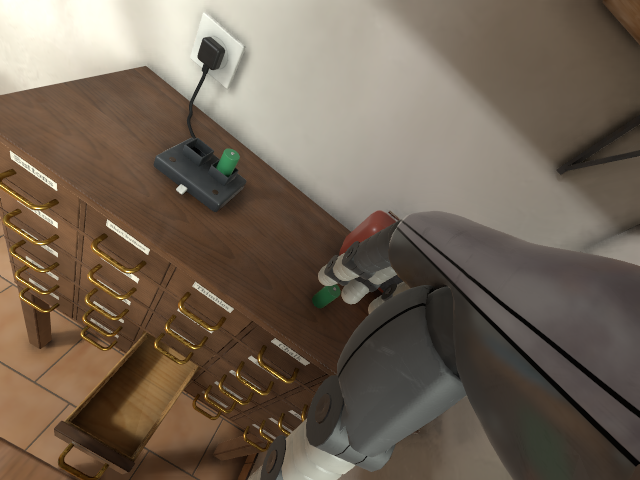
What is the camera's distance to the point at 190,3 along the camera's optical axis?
51.0 centimetres

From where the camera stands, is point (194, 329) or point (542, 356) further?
point (194, 329)

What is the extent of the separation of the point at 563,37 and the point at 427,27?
0.561 ft

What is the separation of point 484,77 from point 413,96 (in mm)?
100

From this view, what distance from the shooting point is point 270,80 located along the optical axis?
1.780 ft

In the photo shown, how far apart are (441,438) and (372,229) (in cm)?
38.5

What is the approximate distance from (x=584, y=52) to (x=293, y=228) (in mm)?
487

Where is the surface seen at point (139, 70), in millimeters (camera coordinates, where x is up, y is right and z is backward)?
(323, -344, -579)

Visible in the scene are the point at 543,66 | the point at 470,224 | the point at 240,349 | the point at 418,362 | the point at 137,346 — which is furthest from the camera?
the point at 137,346

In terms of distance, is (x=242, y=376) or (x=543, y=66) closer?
(x=543, y=66)

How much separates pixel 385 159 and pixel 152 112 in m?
0.42

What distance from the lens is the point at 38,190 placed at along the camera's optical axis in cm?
44.1

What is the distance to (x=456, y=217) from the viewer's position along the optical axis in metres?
0.10

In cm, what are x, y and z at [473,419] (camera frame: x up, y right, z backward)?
(-29.9, 25.5, -50.6)

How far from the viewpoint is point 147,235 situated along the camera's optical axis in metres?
0.41

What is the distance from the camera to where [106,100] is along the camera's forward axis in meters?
0.50

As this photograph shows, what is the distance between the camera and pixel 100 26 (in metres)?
0.58

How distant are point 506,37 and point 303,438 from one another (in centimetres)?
52.6

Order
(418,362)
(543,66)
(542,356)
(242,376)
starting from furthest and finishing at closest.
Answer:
(242,376) → (543,66) → (418,362) → (542,356)

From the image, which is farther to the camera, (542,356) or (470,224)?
(470,224)

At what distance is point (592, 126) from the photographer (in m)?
0.44

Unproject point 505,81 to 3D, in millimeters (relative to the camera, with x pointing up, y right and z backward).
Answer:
(228, 267, -438)

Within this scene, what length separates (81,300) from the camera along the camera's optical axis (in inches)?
24.73
